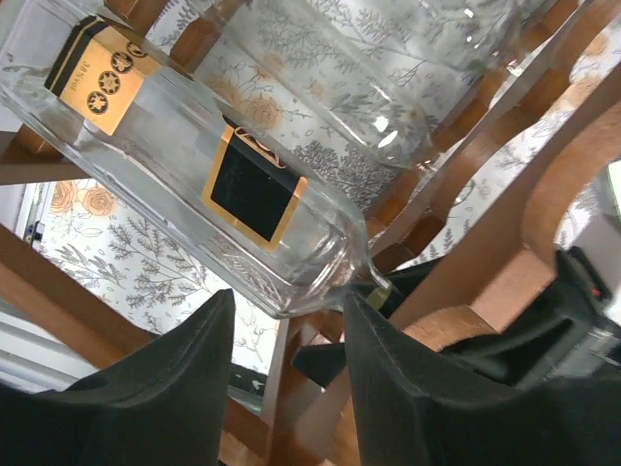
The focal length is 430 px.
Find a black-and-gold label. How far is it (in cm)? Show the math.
Pixel: (102, 67)
Endpoints: (65, 44), (136, 94)
Apparent span = sqrt((136 - 65)^2 + (94 - 44)^2) = 87 px
Actual span ≈ 3.7 cm
Distance from the camera = focal length * actual span / apparent span = 430 * 3.7 / 87 = 18.3 cm
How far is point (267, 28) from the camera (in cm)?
36.5
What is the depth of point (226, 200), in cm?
19.6
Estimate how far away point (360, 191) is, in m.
0.39
